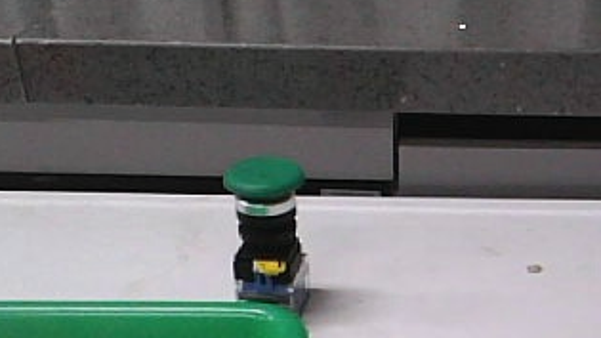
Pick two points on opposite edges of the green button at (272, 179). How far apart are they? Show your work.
Physical size ≈ 3.6 cm
Endpoints: (226, 179), (304, 179)
Size in the image = 304 - 226 = 78 px
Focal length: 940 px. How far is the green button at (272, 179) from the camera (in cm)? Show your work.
Distance = focal length × physical size / size in the image = 940 × 3.6 / 78 = 43.4 cm
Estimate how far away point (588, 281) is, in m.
0.507
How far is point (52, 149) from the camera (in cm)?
60.2
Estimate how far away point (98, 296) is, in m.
0.491
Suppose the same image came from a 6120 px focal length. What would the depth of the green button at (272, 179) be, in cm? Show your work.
Distance = focal length × physical size / size in the image = 6120 × 3.6 / 78 = 282.5 cm
